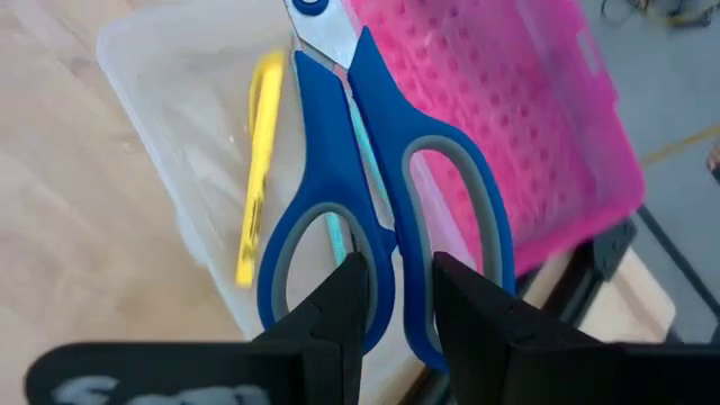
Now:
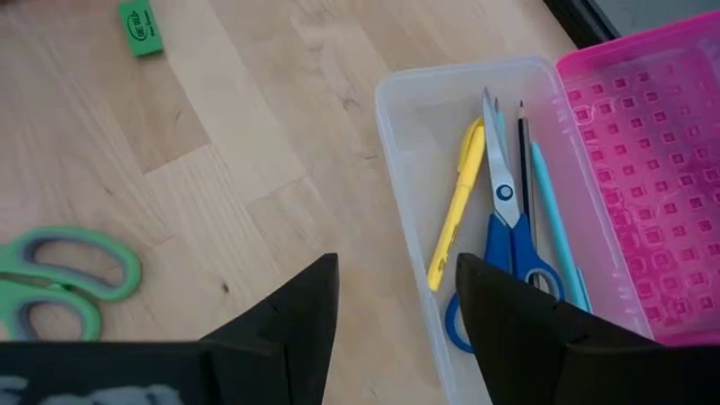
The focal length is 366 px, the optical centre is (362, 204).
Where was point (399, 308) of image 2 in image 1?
[215, 314]
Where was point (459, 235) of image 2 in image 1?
[271, 210]
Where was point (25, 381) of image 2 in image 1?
on the gripper
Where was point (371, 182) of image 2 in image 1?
[142, 171]
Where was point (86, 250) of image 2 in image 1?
out of view
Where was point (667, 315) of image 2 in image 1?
hidden
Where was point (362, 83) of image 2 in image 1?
[96, 35]
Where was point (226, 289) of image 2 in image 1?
out of view
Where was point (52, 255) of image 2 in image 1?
out of view
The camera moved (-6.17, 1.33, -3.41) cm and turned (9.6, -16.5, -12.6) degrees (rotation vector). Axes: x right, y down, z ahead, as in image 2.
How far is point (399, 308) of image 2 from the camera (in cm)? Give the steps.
Same point in image 1: (215, 314)
Lens distortion: small
With the camera's turn undone = (215, 314) rotated by (-9.6, 16.5, 12.6) degrees = (296, 349)
Disparity in x = 296 − 399 = -103 px
Pixels from centre = 296 − 362 = -66 px
Depth = (focal length × move right − pixels from centre × move ahead) ÷ disparity = (366 × (-6.17) − (-66) × (-3.41)) ÷ (-103) = (-2258.22 − 225.06) ÷ (-103) = -2483.28 ÷ (-103) = 24.1 cm
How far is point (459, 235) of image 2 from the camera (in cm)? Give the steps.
Same point in image 1: (271, 210)
Lens distortion: small
With the camera's turn undone = (271, 210) rotated by (-9.6, 16.5, 12.6) degrees = (371, 263)
Disparity in x = 371 − 459 = -88 px
Pixels from centre = 371 − 362 = 9 px
Depth = (focal length × move right − pixels from centre × move ahead) ÷ disparity = (366 × (-6.17) − 9 × (-3.41)) ÷ (-88) = (-2258.22 − (-30.69)) ÷ (-88) = -2227.53 ÷ (-88) = 25.3 cm
